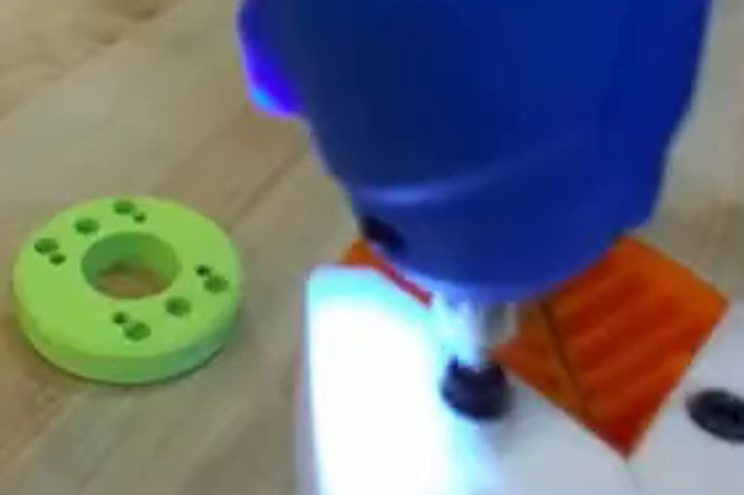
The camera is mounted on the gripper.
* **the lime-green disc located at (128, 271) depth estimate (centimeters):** 39.9
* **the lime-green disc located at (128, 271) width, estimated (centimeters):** 8.6
